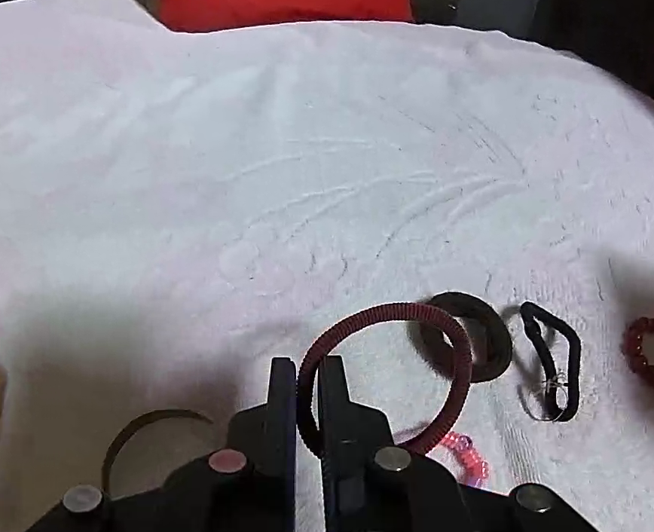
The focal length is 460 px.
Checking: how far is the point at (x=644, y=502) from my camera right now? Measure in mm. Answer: 160 mm
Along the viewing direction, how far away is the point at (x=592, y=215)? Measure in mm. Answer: 297 mm
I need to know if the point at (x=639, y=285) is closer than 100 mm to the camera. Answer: no
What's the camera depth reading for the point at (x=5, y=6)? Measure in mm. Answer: 414 mm
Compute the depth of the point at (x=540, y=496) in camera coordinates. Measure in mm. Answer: 63 mm
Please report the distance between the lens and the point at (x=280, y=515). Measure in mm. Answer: 66 mm
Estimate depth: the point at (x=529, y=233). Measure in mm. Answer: 273 mm
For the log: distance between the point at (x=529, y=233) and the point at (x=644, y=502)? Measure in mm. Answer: 175 mm
